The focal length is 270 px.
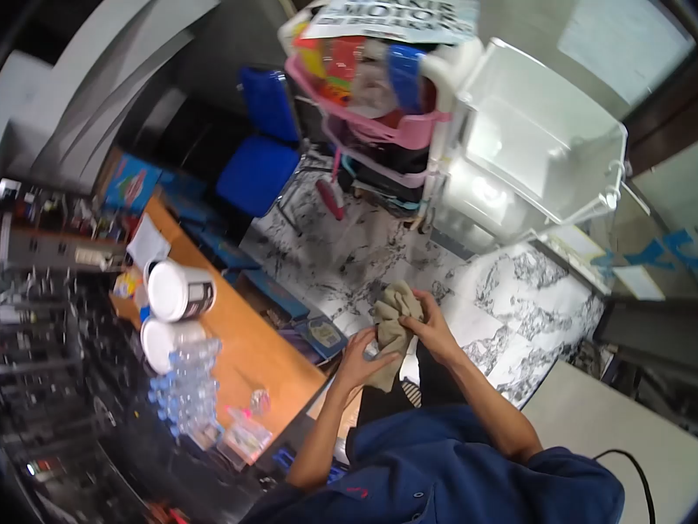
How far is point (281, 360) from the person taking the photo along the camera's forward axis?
0.838m

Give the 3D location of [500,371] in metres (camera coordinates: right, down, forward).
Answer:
(0.950, 0.692, 1.410)

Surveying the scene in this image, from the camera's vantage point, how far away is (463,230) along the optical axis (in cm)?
113.3

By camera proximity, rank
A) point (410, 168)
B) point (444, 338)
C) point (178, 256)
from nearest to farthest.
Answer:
point (444, 338), point (410, 168), point (178, 256)

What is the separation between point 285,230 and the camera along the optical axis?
175.7 cm

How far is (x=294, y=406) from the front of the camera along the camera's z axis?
817mm

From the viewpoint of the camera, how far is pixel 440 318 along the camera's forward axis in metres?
0.505

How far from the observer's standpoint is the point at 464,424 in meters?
0.489

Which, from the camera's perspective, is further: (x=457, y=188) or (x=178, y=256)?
(x=178, y=256)

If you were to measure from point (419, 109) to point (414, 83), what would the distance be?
0.231ft

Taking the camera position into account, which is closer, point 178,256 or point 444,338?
point 444,338

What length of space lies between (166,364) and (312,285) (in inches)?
42.45

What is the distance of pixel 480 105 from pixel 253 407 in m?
1.113

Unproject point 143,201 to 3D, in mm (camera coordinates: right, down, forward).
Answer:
(-1356, -401, 1359)

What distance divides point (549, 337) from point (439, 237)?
104.1cm

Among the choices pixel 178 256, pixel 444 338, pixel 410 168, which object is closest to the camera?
pixel 444 338

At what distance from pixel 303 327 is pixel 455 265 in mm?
926

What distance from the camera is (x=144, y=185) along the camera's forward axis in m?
1.349

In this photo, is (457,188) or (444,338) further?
(457,188)

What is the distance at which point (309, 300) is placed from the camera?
1.726 metres

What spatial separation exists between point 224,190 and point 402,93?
1249 millimetres

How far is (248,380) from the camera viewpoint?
2.908 ft

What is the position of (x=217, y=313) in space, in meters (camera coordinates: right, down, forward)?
(-0.495, 0.190, 0.916)
